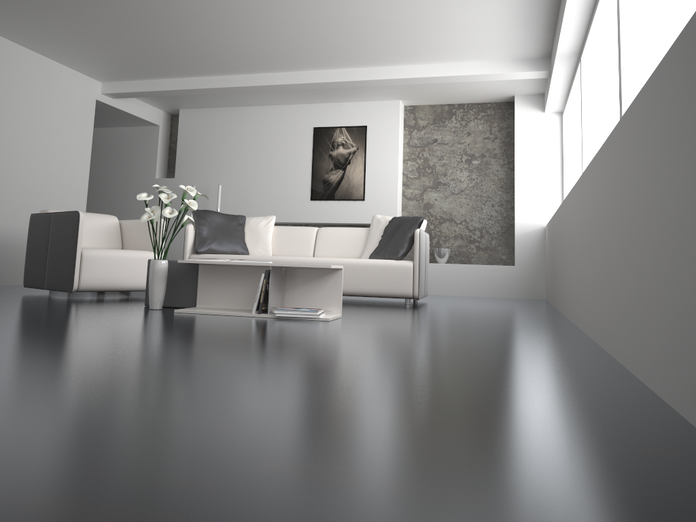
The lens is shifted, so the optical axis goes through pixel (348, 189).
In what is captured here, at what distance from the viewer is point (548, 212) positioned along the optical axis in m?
7.18

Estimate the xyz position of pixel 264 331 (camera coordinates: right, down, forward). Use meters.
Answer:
(-0.39, 0.66, 2.78)

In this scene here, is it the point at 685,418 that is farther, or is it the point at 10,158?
the point at 10,158

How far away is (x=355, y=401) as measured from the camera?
140cm

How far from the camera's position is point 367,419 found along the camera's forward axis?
4.07 ft

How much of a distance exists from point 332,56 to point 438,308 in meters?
2.93

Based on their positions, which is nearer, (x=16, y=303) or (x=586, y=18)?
(x=16, y=303)

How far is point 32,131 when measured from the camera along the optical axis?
6447 mm

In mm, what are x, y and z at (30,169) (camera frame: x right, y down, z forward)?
(-3409, -210, 6421)

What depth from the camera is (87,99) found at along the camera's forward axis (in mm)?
7281

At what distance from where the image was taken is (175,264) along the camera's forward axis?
13.1 ft

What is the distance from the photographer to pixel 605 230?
2507mm

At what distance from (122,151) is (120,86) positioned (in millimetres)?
1682

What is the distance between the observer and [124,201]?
8760 mm

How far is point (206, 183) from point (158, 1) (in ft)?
12.1

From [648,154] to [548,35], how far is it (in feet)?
13.8

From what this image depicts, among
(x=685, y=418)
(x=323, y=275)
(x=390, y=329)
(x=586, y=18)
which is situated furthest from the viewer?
(x=586, y=18)

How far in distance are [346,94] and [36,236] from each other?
162 inches

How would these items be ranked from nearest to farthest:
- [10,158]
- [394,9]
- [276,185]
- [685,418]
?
[685,418] < [394,9] < [10,158] < [276,185]

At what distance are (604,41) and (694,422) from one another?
14.4ft

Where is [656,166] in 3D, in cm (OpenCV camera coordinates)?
(83, -6, 161)

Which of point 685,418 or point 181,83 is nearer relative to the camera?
point 685,418

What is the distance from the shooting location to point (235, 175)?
8344 millimetres
